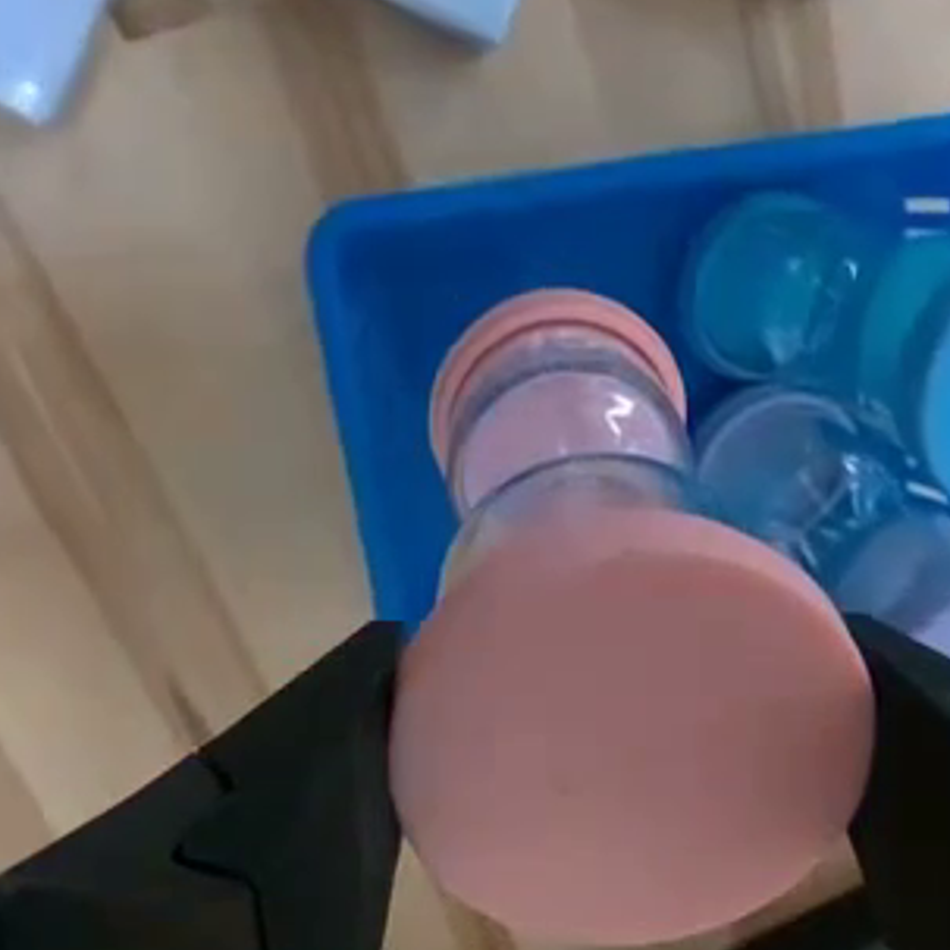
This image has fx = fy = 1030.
Q: need width of the pink sand timer at column 619, row 650
[A] 15 cm
[B] 4 cm
[C] 6 cm
[D] 9 cm
A: B
Q: In this picture, how far from the camera is the pink sand timer at column 619, row 650?
[A] 5 cm
[B] 15 cm
[C] 9 cm
[D] 3 cm
A: C
